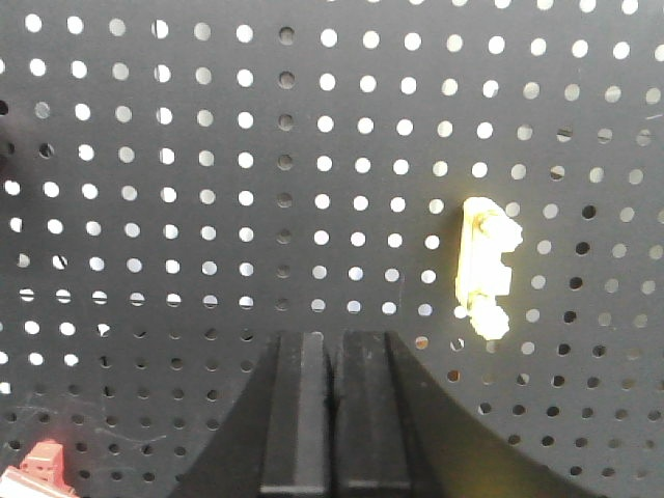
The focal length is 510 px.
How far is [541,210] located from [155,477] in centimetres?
22.3

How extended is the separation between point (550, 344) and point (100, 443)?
218 millimetres

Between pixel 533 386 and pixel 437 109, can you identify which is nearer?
pixel 437 109

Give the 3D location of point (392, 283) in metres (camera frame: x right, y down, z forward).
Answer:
(0.027, 0.023, 0.228)

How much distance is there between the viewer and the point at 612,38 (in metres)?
0.204

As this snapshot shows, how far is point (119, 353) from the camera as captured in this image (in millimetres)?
236

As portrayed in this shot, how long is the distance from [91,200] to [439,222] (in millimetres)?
147

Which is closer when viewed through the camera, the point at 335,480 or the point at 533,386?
the point at 335,480

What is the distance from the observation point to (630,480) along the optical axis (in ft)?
0.849

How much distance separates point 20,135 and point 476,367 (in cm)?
22.1

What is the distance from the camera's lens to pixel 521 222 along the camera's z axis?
22.1 centimetres

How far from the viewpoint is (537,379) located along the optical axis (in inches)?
9.47

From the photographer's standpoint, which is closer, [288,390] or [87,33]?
[288,390]

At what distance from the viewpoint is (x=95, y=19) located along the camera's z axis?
200mm

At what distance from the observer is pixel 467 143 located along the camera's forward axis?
21.3 centimetres

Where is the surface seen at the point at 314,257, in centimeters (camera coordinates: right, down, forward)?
(-0.7, 1.1, 22.5)

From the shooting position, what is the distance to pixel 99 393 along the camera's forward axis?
24.2 centimetres

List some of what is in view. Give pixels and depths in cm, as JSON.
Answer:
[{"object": "slim white toggle", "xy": [486, 266], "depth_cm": 20.3}]
